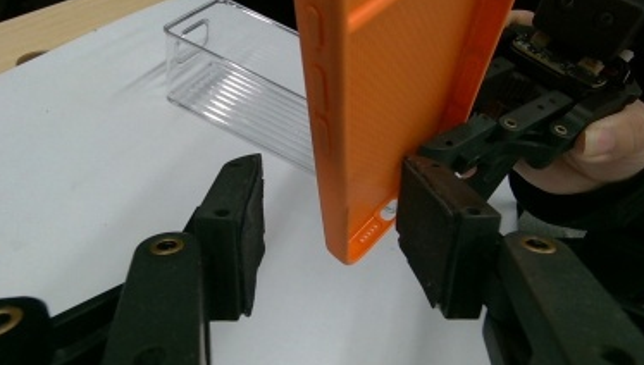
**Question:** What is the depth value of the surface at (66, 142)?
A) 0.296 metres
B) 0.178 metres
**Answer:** A

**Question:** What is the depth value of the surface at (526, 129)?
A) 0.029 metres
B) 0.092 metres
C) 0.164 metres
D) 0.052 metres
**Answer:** C

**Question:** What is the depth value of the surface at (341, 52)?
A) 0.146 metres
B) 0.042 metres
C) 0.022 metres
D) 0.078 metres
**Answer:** D

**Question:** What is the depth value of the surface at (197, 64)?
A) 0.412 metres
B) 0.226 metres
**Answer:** A

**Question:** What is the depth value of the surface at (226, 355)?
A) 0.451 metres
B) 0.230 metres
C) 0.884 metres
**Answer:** B

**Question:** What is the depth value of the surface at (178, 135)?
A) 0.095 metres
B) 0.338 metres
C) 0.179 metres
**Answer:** B

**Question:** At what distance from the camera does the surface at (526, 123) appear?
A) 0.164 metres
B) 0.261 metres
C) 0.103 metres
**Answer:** A

